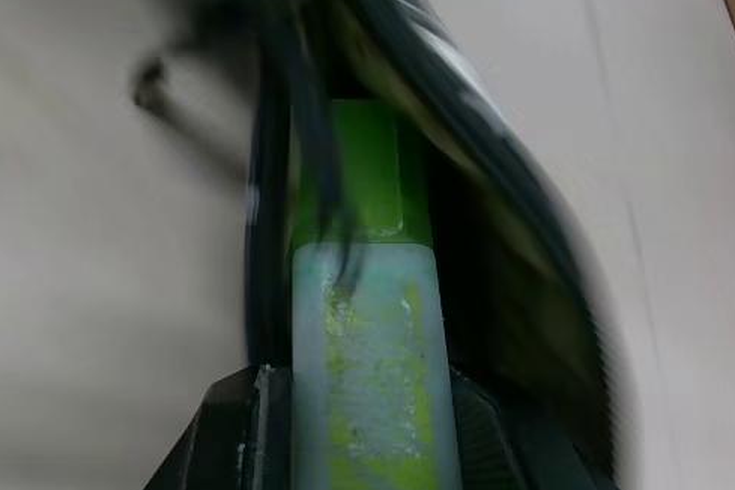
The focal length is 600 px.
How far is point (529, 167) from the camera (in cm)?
8.2
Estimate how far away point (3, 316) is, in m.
0.129
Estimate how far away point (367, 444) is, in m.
0.079
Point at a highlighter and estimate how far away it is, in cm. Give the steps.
Pixel: (361, 414)
Edge pixels: (294, 398), (450, 389)
Size in pixels = √((450 - 294)² + (398 - 389)²) = 156 px
Real size ≈ 2.2 cm
Distance from the camera = focal length × real size / size in pixels = 600 × 2.2 / 156 = 8.5 cm
